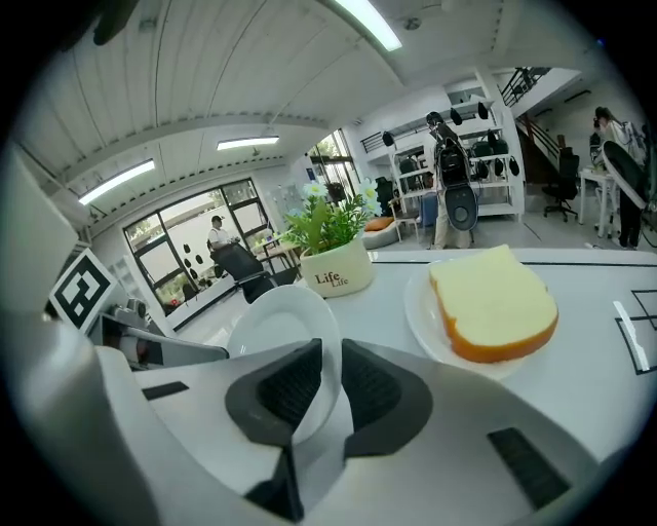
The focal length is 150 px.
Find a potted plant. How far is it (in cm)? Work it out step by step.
Location: (336, 265)
Endpoints: (332, 203), (332, 296)
Size in the image = 296 - 203 = 93 px
Real size ≈ 14.5 cm
Depth = focal length × real size / size in the image = 150 × 14.5 / 93 = 23.4 cm
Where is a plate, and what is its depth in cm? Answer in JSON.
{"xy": [421, 302], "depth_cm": 15.9}
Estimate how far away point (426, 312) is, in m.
0.145
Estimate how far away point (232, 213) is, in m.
3.535
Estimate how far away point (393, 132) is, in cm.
211.7
